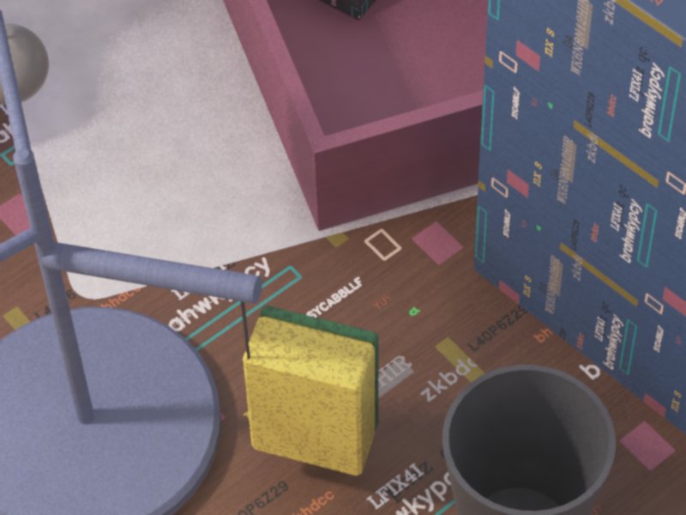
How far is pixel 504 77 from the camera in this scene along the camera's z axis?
107.2 centimetres

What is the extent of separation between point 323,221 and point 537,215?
0.154 meters

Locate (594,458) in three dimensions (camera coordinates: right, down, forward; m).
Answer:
(0.124, 0.099, 1.081)

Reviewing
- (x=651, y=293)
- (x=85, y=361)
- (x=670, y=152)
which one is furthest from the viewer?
(x=85, y=361)

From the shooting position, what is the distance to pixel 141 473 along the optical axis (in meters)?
1.149

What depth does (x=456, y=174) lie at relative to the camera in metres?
1.250

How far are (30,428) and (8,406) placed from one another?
0.062ft

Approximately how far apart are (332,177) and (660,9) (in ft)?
0.996

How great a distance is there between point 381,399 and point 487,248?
10.2 centimetres

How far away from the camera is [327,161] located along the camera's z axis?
119.7cm

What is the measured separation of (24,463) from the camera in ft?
3.786

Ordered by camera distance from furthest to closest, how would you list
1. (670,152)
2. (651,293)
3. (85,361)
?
1. (85,361)
2. (651,293)
3. (670,152)

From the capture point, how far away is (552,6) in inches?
39.39

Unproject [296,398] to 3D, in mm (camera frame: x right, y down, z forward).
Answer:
(-23, 70, 1082)

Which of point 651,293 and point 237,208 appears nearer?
point 651,293

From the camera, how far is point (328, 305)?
1.221 metres

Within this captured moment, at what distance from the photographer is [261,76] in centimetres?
128.7

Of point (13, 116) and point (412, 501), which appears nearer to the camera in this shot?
point (13, 116)

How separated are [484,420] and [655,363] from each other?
0.108 metres

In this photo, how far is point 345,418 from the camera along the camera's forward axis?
3.555 feet

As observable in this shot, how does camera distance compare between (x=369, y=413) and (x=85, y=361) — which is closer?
(x=369, y=413)

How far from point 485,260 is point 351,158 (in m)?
0.094

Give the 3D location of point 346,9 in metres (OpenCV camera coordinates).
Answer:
(0.002, -0.150, 1.328)
